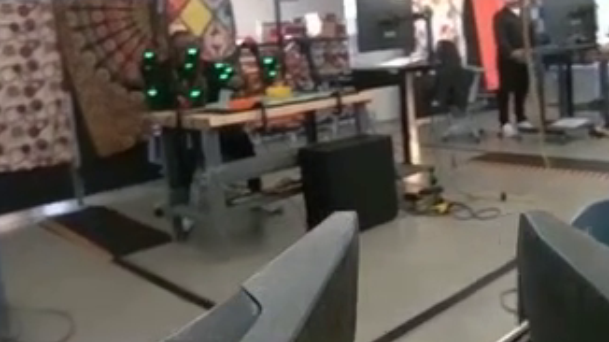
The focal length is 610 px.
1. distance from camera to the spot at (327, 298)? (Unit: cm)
Depth: 7.7 centimeters.
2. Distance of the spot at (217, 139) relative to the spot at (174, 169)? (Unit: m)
Roughly 0.386 meters in a straight line.
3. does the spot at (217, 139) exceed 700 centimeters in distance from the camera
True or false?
false
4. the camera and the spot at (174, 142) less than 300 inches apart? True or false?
true
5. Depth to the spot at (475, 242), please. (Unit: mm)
About 3538 millimeters.
